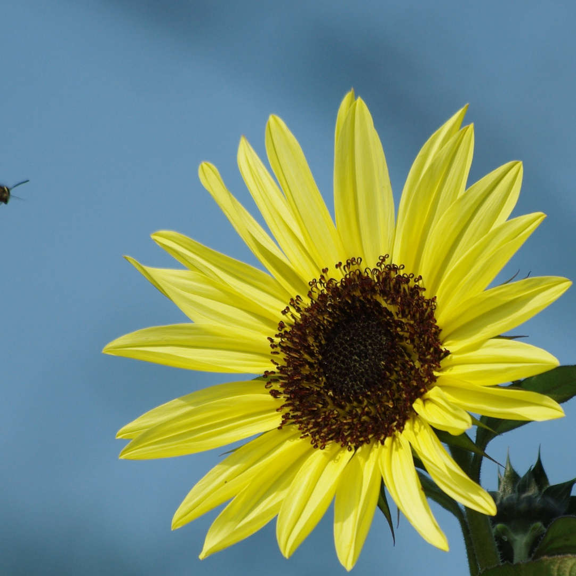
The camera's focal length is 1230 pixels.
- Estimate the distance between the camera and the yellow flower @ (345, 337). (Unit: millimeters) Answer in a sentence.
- It's about 313 mm away.
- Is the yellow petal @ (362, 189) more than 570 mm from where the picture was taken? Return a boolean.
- False
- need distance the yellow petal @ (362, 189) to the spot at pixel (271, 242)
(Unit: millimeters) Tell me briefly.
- Estimated: 28 mm.
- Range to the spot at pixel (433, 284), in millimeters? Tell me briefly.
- Estimated at 288 mm.
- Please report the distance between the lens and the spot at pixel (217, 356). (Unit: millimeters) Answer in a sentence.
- It's about 302 mm away.
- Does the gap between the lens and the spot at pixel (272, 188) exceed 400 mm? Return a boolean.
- False
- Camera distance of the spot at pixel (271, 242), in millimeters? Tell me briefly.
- Roughly 309 mm.
